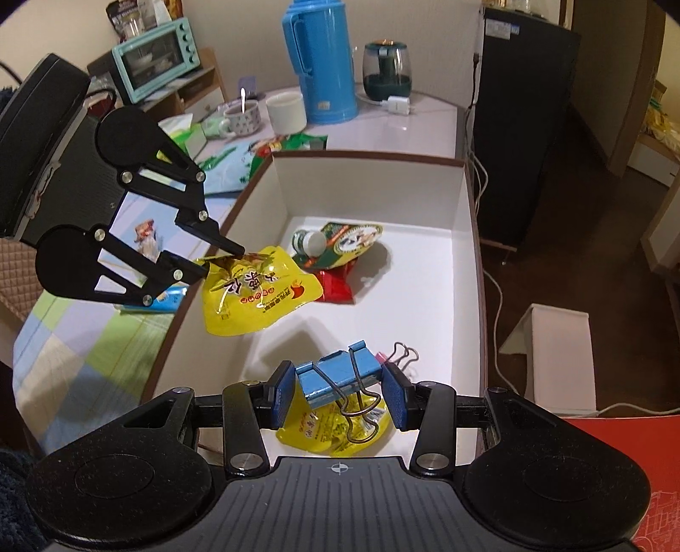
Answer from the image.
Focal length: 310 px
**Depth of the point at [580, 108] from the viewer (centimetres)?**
201.7

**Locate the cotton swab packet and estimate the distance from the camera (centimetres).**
Not visible

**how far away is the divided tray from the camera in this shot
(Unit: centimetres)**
Can't see any divided tray

